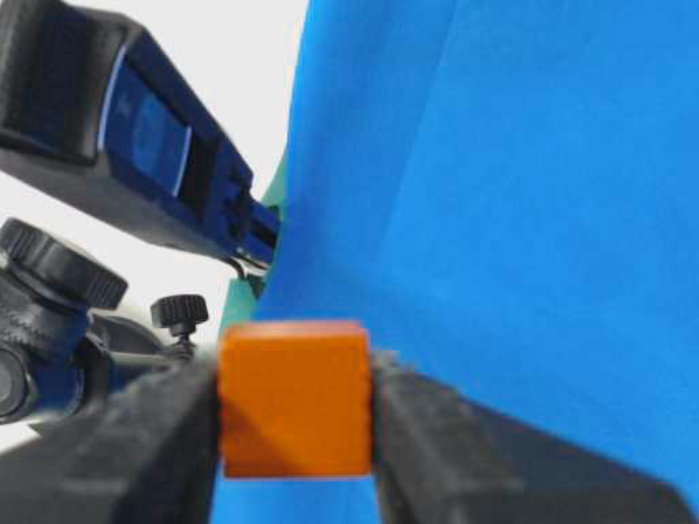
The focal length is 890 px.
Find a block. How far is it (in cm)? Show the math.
Position in the image: (294, 400)
Edges: (220, 400), (370, 400)
Span in the image = 370 - 220 = 150 px
Physical span ≈ 2.2 cm
Depth = focal length × physical span / span in the image = 890 × 2.2 / 150 = 13.1 cm
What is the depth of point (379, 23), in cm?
40.4
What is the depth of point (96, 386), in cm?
30.3
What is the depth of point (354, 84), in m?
0.402
